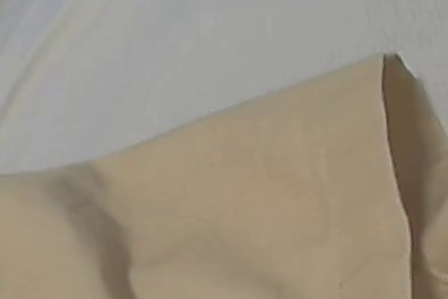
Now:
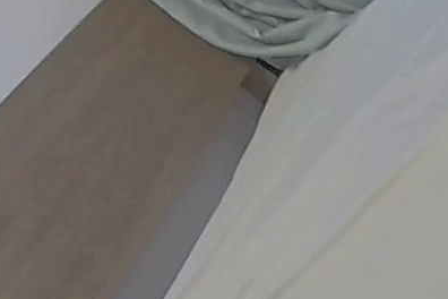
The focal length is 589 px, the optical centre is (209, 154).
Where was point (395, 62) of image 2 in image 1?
out of view
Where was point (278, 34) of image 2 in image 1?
out of view
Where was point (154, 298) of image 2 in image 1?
out of view
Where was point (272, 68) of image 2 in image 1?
out of view
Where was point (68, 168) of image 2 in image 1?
out of view
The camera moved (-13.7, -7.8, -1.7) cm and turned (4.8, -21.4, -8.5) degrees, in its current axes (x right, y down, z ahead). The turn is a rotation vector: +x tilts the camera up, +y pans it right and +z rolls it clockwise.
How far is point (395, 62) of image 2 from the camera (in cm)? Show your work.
In image 1: out of view, so can't triangulate
Depth ≈ 86.7 cm
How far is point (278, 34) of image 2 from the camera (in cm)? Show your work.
In image 1: out of view, so can't triangulate
Depth ≈ 132.4 cm
